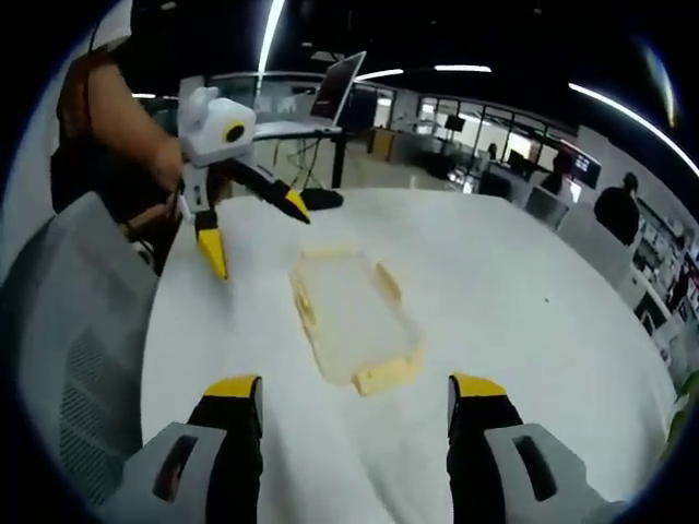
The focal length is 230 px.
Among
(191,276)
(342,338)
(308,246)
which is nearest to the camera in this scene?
(342,338)

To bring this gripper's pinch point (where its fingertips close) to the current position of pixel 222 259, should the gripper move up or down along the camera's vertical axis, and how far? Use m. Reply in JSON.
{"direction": "up", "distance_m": 0.064}

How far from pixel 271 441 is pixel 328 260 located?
0.781 ft

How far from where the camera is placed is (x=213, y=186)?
22.4 centimetres

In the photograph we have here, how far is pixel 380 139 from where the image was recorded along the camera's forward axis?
176.07 inches

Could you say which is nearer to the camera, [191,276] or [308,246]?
[191,276]

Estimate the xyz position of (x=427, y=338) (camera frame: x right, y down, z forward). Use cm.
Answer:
(8.0, 7.6, 23.3)

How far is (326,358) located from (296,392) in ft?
0.14

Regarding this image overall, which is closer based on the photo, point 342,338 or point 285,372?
point 285,372

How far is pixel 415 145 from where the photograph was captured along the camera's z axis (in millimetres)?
4411

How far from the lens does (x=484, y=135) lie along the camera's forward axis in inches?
155.84

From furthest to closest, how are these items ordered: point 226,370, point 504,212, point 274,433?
point 504,212
point 226,370
point 274,433

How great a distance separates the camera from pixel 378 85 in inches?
174.47

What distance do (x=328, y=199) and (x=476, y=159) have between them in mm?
5089

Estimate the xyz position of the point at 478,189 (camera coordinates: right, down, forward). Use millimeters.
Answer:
(2422, -1534, 3803)

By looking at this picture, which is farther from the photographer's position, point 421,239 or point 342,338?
point 421,239

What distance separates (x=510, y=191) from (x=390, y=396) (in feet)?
14.48

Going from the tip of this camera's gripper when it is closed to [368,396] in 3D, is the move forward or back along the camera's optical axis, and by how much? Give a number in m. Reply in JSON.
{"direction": "forward", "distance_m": 0.048}

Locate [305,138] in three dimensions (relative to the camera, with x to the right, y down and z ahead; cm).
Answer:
(-12.4, -33.9, 52.2)

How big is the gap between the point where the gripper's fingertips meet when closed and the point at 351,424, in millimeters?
75

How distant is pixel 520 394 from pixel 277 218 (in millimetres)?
454

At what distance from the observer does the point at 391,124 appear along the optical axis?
495.0 cm

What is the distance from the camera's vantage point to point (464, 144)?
13.983 feet

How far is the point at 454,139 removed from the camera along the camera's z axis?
441.3cm

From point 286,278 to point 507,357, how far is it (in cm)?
29.0

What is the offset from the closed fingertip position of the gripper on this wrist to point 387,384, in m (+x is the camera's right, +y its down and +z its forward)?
(0.019, 0.048, 0.059)

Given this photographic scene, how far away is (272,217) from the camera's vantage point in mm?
403
